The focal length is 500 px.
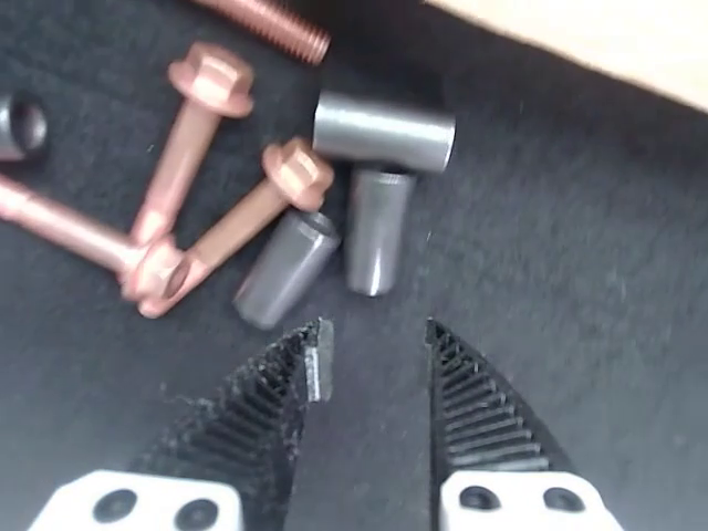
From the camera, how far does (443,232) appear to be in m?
0.16

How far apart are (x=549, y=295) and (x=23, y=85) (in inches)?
6.80

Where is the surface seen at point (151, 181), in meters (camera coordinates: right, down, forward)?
(-0.066, -0.026, 0.154)

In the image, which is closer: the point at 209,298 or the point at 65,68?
the point at 65,68

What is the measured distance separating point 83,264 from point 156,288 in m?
0.04

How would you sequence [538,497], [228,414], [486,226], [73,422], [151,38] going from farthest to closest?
[73,422] → [486,226] → [151,38] → [228,414] → [538,497]

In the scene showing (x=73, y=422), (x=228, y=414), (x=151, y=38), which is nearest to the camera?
(x=228, y=414)

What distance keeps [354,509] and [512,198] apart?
14.6 centimetres

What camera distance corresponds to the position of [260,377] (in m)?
0.11

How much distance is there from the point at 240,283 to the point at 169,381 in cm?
5.1

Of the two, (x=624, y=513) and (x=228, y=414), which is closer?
(x=228, y=414)

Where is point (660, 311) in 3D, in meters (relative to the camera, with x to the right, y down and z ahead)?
(0.100, 0.016, 0.170)

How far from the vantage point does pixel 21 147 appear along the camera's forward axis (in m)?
0.14

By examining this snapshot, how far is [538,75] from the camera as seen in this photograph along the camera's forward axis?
13.9 cm

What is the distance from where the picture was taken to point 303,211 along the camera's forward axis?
0.485 feet

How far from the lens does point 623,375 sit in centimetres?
18.2

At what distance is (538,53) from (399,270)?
7.5cm

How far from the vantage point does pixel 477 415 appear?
97 millimetres

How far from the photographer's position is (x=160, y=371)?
18.4 centimetres

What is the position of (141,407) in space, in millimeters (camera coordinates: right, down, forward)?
(-86, 54, 192)

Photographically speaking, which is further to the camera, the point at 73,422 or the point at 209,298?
the point at 73,422

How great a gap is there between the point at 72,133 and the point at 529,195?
0.14 m

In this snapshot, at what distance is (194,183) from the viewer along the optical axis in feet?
0.50
